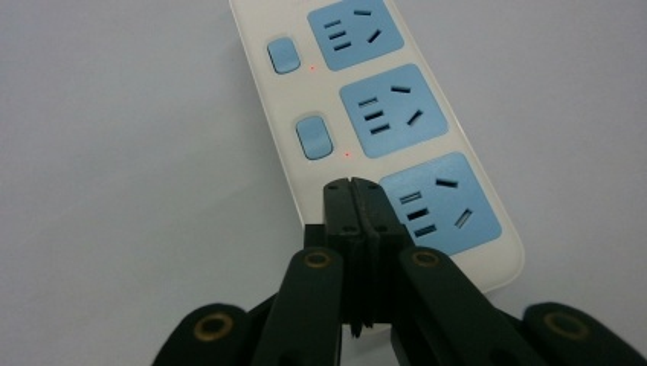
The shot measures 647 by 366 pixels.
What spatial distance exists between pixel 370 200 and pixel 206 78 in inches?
5.22

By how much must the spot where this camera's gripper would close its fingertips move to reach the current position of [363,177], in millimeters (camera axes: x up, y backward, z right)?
(10, -11, 6)

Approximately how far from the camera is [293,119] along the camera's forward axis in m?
0.14

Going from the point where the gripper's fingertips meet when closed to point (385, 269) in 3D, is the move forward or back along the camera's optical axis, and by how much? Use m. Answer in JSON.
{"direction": "back", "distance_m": 0.035}

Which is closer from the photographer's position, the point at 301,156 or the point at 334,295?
the point at 334,295

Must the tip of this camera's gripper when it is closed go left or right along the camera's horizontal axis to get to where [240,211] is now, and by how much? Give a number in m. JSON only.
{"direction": "left", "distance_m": 0.049}

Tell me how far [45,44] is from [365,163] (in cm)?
21.1

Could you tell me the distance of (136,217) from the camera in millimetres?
160

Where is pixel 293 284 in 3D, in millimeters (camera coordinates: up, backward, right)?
(-19, -64, -6)

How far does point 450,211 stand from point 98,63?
0.675 feet

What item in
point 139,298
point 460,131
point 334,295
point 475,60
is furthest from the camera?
point 475,60

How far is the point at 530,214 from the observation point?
0.15 meters

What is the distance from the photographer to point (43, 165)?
0.17 m

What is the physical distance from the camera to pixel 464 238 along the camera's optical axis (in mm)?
115

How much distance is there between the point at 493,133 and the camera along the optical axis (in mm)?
158

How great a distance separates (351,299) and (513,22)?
17.7 cm

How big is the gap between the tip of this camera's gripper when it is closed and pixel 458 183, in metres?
0.04

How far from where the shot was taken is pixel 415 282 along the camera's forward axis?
6.5cm

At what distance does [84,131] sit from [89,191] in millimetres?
35

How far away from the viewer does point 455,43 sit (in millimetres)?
174

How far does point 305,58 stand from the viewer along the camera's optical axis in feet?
0.47

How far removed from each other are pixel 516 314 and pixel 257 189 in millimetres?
124

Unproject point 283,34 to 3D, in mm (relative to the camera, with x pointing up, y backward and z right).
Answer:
(67, -148, -18)

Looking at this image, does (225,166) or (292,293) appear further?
(225,166)

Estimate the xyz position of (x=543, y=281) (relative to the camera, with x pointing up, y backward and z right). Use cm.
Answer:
(-4.1, -13.7, 9.2)

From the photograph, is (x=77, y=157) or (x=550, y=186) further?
(x=77, y=157)

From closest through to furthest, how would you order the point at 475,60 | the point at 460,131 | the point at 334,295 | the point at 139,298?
the point at 334,295
the point at 460,131
the point at 139,298
the point at 475,60
